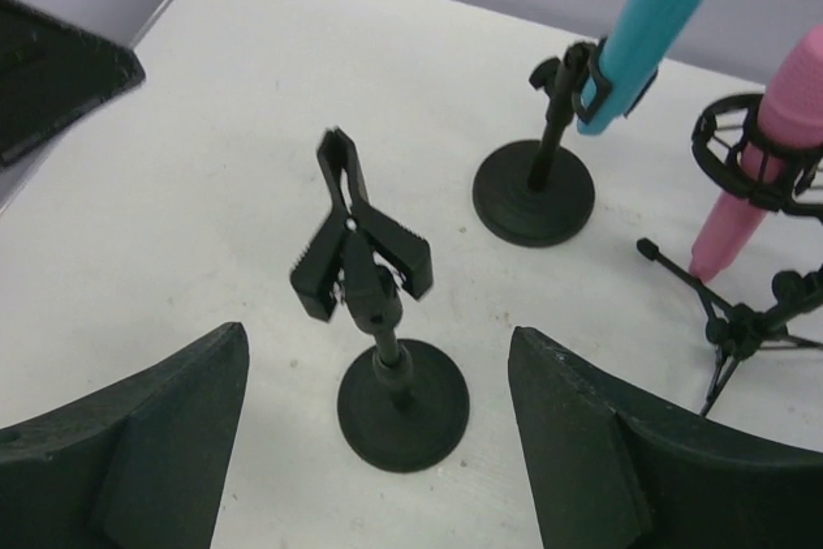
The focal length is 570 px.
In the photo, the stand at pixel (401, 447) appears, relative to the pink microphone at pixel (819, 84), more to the left.
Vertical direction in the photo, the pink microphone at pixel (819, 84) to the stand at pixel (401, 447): down.
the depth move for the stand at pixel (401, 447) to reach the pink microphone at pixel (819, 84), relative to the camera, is closer
